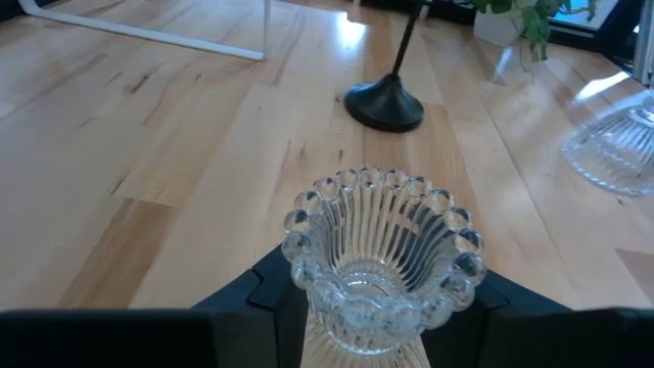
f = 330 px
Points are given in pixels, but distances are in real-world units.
1. distance the point at (18, 297) and the point at (98, 99)
15.6 cm
2. The point at (334, 261) — depth?
9.8 cm
3. Could you estimate how far the point at (18, 297) is from the camera?
13.7 cm
4. the depth at the point at (51, 164)?
19.0 cm
5. Which is farther away in this picture, the point at (77, 144) or the point at (370, 30)?
the point at (370, 30)
6. Could you check if the point at (21, 170) is closer to the camera than 8 cm?
no
7. How far does the camera sit from the point at (98, 99)?
24.0 cm
